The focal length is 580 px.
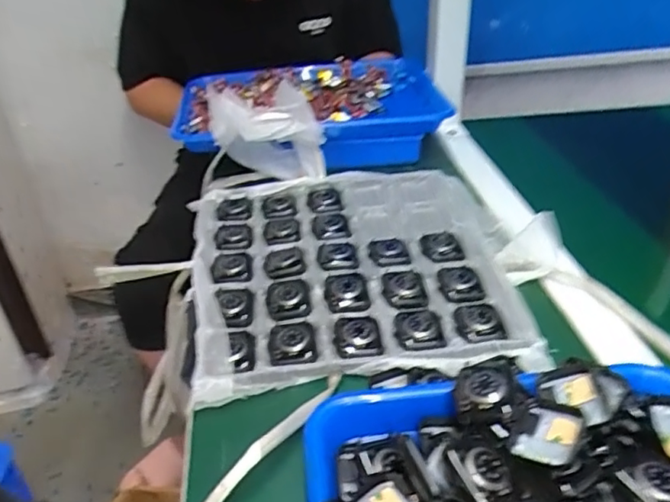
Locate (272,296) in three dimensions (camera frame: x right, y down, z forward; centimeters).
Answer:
(-5.4, 3.9, 50.1)

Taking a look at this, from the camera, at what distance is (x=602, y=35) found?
1.47 metres

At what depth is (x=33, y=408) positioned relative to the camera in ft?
4.45

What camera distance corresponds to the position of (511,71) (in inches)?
53.67

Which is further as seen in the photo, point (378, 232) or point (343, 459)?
point (378, 232)

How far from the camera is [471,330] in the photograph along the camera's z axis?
1.488ft

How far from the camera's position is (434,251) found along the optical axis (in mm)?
543

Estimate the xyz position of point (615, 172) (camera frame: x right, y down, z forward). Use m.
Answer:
(0.451, -0.126, 0.935)

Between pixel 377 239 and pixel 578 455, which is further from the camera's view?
pixel 377 239

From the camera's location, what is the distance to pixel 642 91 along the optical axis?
1.56 meters

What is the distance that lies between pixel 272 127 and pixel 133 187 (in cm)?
86.3

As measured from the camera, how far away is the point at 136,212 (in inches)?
54.82

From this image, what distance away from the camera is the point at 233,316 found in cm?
47.8

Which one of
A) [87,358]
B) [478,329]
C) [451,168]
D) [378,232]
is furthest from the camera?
[87,358]

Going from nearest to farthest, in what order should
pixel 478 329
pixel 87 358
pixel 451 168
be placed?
pixel 478 329 → pixel 451 168 → pixel 87 358

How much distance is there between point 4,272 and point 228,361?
1.04 meters

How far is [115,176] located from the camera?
1.42 m

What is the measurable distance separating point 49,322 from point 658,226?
1430mm

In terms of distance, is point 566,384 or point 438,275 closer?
point 566,384

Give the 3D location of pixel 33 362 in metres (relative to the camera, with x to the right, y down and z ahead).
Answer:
(-0.694, 0.258, 1.339)

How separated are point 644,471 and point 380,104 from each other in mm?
580

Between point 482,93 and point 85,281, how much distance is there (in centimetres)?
112.6

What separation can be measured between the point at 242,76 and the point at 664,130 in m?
0.63
